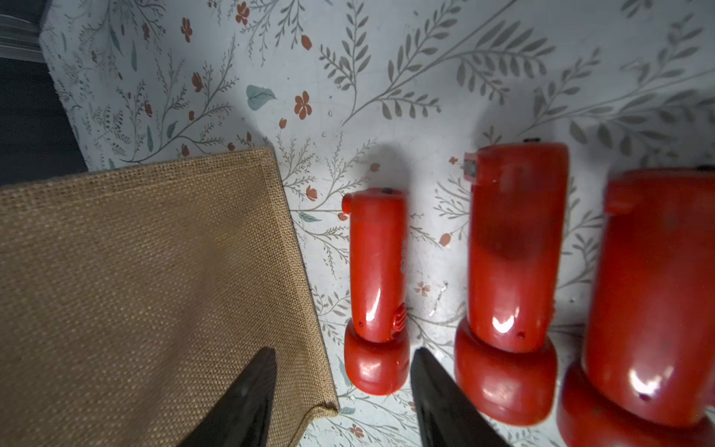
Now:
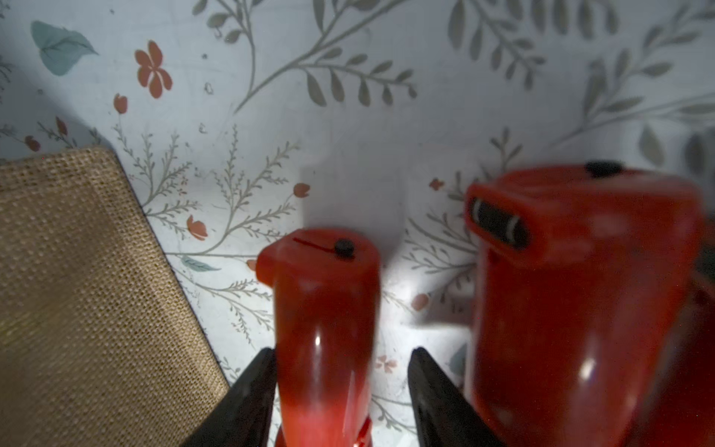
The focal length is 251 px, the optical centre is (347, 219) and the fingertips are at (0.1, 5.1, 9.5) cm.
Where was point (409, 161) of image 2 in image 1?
[437, 147]
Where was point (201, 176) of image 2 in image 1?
[319, 161]
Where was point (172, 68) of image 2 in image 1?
[312, 103]
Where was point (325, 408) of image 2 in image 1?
[378, 283]
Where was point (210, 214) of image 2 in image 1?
[321, 184]
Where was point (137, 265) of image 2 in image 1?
[275, 215]
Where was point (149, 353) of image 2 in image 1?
[274, 271]
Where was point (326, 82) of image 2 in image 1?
[392, 107]
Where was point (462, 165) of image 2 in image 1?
[467, 148]
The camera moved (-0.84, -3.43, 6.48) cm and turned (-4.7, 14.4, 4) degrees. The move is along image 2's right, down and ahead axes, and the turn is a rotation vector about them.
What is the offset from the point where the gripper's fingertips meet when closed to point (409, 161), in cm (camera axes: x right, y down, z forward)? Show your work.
In image 1: (437, 147)
Lens distortion: small
Without the rotation = (437, 147) rotated by (4.7, -14.4, -4) degrees = (366, 125)
Disparity in x = 366 − 409 = -43 px
Pixels from centre = 366 − 347 = 19 px
Depth = (focal length × move right − pixels from centre × move ahead) / disparity = (251 × (-0.84) − 19 × 6.48) / (-43) = (-210.84 − 123.12) / (-43) = -333.96 / (-43) = 7.8 cm
Right of the camera = (x − centre x) × depth / focal length = (409 − 347) × 7.8 / 251 = 1.9 cm
Down from the camera = (y − centre y) × depth / focal length = (161 − 219) × 7.8 / 251 = -1.8 cm
From the fingertips = (right, down, depth) − fingertips = (1.9, -1.8, 7.8) − (0.1, 5.1, 9.5) = (1.8, -6.9, -1.7) cm
Would the fingertips close on that exact spot? no
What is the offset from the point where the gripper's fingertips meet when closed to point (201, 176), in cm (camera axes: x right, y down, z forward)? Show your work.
In image 1: (319, 161)
Lens distortion: small
Without the rotation = (319, 161) rotated by (4.7, -14.4, -4) degrees = (245, 139)
Disparity in x = 245 − 201 = 44 px
Pixels from centre = 245 − 347 = -102 px
Depth = (focal length × move right − pixels from centre × move ahead) / disparity = (251 × (-0.84) − (-102) × 6.48) / 44 = (-210.84 − (-660.96)) / 44 = 450.12 / 44 = 10.2 cm
Right of the camera = (x − centre x) × depth / focal length = (201 − 347) × 10.2 / 251 = -5.9 cm
Down from the camera = (y − centre y) × depth / focal length = (176 − 219) × 10.2 / 251 = -1.7 cm
From the fingertips = (right, down, depth) − fingertips = (-5.9, -1.7, 10.2) − (0.1, 5.1, 9.5) = (-6.0, -6.8, 0.7) cm
Would the fingertips close on that exact spot? no
